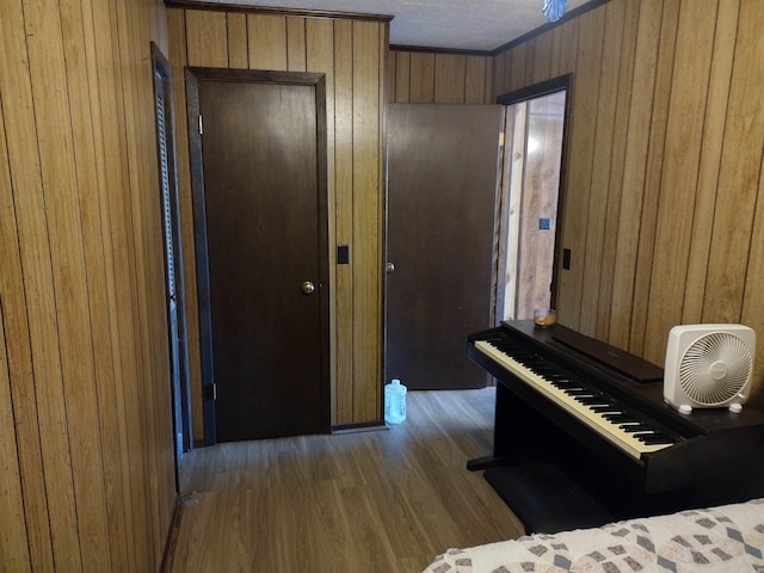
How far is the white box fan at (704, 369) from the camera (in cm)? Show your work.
Edge pixels: (664, 369), (753, 369)
Real span ~ 27.6 cm
Span in the image = 753 - 664 = 89 px
Focal length ~ 530 px
Distance = focal length * real span / span in the image = 530 * 27.6 / 89 = 164.4 cm
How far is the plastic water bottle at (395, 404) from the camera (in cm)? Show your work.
Edge pixels: (395, 378), (395, 424)
Real span ~ 29.1 cm
Span in the image = 424 - 378 = 46 px
Distance = focal length * real span / span in the image = 530 * 29.1 / 46 = 335.3 cm
